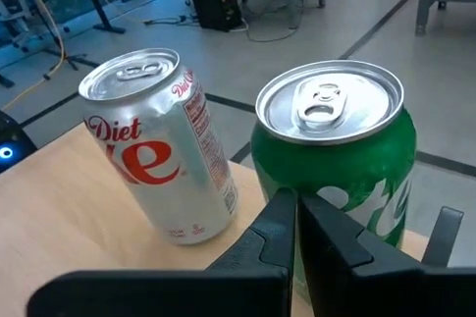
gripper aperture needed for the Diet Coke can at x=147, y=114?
I'd put it at 6.0 cm.
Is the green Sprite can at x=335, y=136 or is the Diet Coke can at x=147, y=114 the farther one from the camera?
The Diet Coke can is the more distant one.
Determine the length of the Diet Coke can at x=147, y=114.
13.0 cm, roughly.
